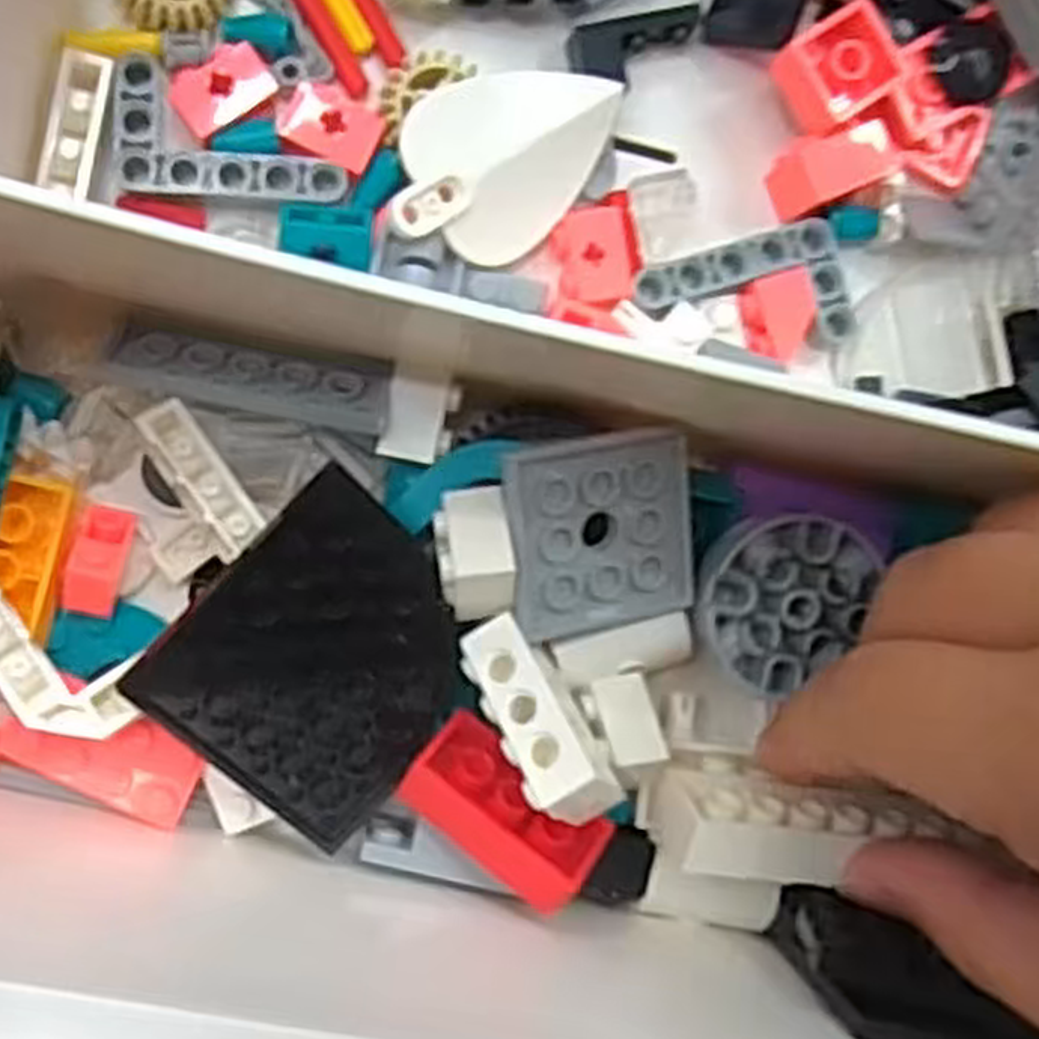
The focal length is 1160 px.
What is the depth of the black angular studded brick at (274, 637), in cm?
18.3
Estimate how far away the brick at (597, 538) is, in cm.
18.7
